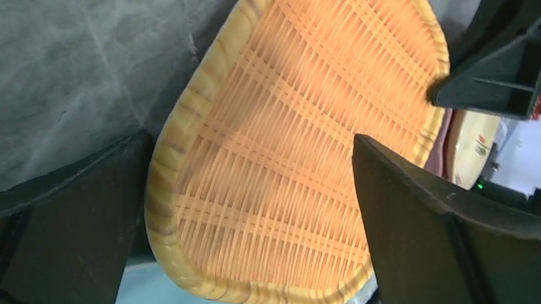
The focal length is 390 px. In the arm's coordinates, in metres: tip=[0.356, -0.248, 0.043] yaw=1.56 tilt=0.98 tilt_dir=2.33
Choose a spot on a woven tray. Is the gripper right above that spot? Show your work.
Woven tray: at (328, 52)
Where the gripper would land: (227, 132)
Offset right in the picture ≈ 0.067 m
Offset up in the picture ≈ 0.026 m
Picture right, in the arm's axes = (cos(yaw), sin(yaw)) = (cos(1.56), sin(1.56)) = (0.011, 1.000)
Picture up, in the arm's axes = (-sin(yaw), cos(yaw)) = (-1.000, 0.011)
Move = offset right × picture right + offset up × picture up = 0.067 × (0.011, 1.000) + 0.026 × (-1.000, 0.011) = (-0.025, 0.067) m
Goal = tip + move = (0.356, -0.248) + (-0.025, 0.067) = (0.331, -0.181) m
Length of the move = √((-0.025)² + 0.067²) = 0.072 m
Lined up (within 0.02 m)? 0.072 ≥ 0.02, so no
